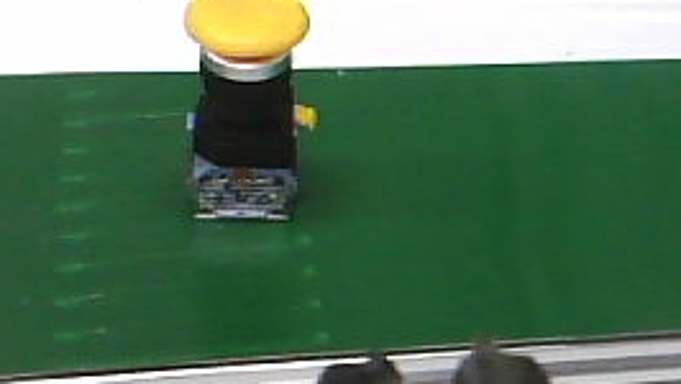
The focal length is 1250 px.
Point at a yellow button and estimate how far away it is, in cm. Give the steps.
Location: (254, 21)
Edge pixels: (185, 20), (308, 20)
Apparent size = 308 - 185 = 123 px
True size: about 3.7 cm
Depth = focal length * true size / apparent size = 1250 * 3.7 / 123 = 37.6 cm
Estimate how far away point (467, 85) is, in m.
0.492
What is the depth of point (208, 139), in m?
0.403
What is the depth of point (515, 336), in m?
0.392
